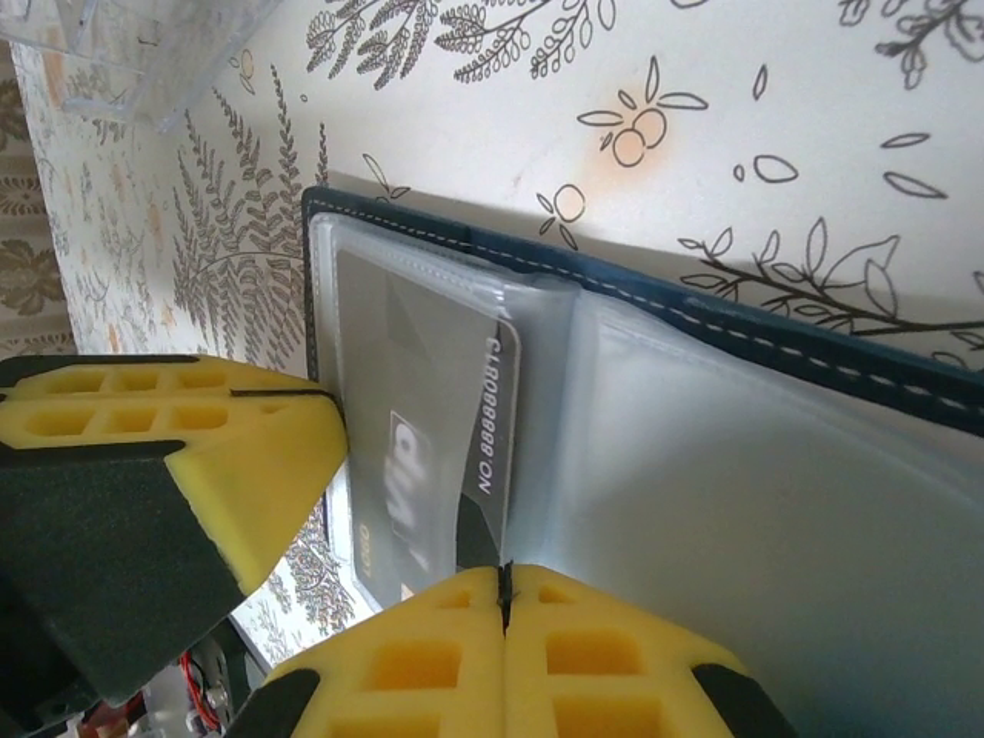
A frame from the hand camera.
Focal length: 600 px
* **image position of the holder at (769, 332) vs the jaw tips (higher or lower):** Higher.
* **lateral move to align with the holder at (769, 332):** Right 3.1cm.
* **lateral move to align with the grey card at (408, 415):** Left 1.8cm.
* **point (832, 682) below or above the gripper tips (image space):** Below.
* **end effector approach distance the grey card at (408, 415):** 3.5cm.
